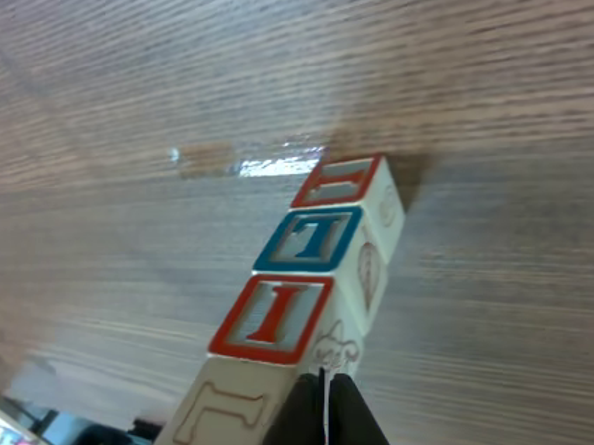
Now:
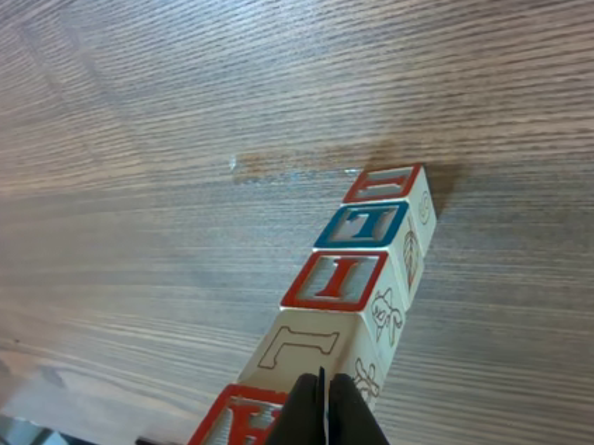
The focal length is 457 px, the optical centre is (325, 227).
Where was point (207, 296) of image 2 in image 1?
[174, 292]
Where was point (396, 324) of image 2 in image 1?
[350, 358]
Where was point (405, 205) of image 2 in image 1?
[358, 212]
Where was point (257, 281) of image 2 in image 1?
[222, 278]
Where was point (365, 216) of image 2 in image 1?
[314, 227]
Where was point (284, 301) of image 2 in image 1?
[212, 345]
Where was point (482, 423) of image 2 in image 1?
[470, 412]
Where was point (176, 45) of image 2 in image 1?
[88, 25]
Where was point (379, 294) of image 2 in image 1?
[322, 333]
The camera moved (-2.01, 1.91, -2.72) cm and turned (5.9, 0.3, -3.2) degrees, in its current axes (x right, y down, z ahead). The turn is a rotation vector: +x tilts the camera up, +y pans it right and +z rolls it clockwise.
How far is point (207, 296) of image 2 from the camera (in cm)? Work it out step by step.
Same point in image 1: (174, 292)
Lens distortion: small
With the camera's turn undone = (174, 292) rotated by (-5.9, -0.3, 3.2) degrees = (164, 332)
Shift in x = 164 - 207 = -43 px
Pixels from centre = 164 - 325 = -161 px
Depth = (focal length * move right - pixels from centre * move ahead) / shift = (457 * (-2.01) - (-161) * (-2.72)) / (-43) = (-918.57 - 437.92) / (-43) = -1356.49 / (-43) = 31.5 cm
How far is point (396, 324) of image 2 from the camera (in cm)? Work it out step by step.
Same point in image 1: (350, 358)
Lens distortion: small
With the camera's turn undone = (350, 358) rotated by (-5.9, -0.3, 3.2) degrees = (339, 412)
Shift in y = 412 - 324 = 88 px
Pixels from centre = 412 - 227 = 185 px
Depth = (focal length * move down - pixels from centre * move ahead) / shift = (457 * 1.91 - 185 * (-2.72)) / 88 = (872.87 - (-503.2)) / 88 = 1376.07 / 88 = 15.6 cm
